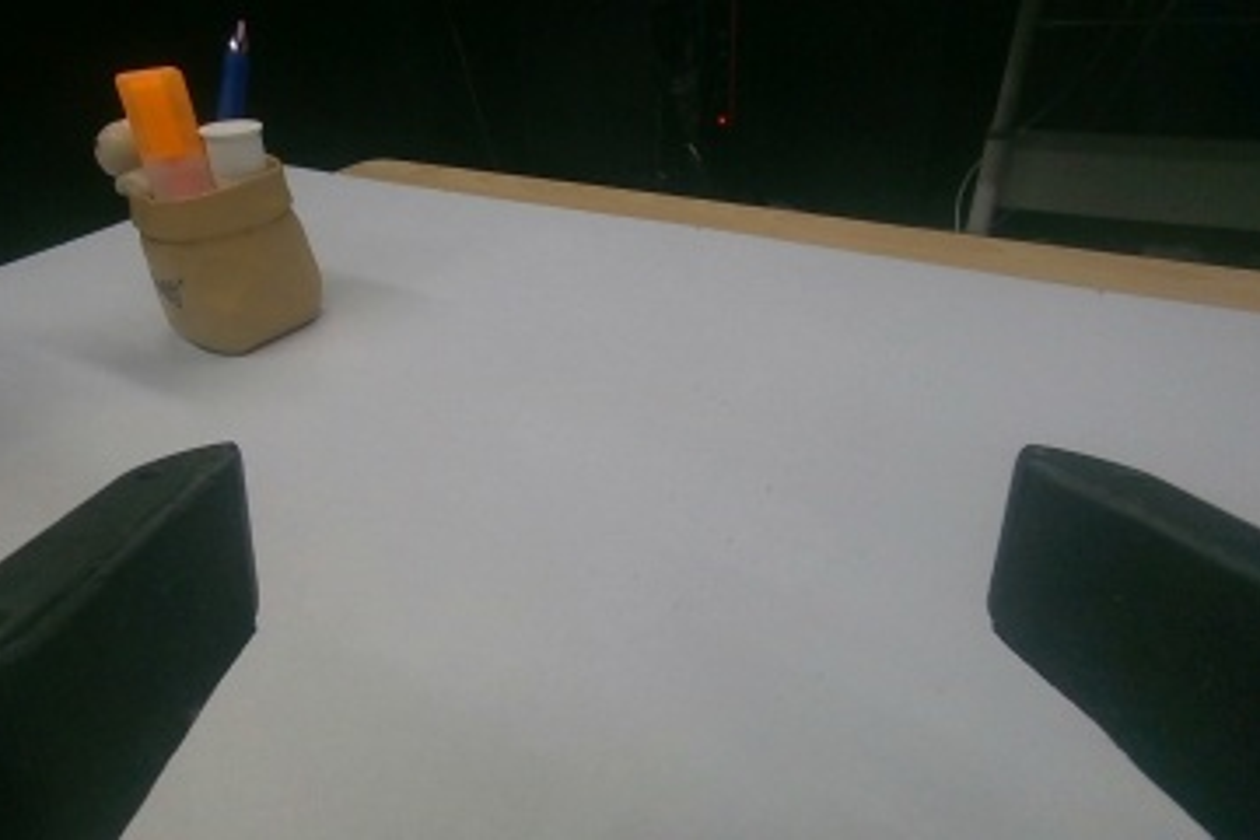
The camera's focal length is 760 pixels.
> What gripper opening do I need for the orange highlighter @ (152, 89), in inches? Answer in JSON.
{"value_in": 1.1}
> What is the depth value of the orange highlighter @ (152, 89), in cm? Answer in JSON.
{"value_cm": 32.1}
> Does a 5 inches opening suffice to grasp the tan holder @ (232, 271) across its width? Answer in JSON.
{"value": true}
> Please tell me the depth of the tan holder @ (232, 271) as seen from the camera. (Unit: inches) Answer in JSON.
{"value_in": 13.6}
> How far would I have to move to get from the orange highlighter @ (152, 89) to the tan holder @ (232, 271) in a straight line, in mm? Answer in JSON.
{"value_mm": 81}
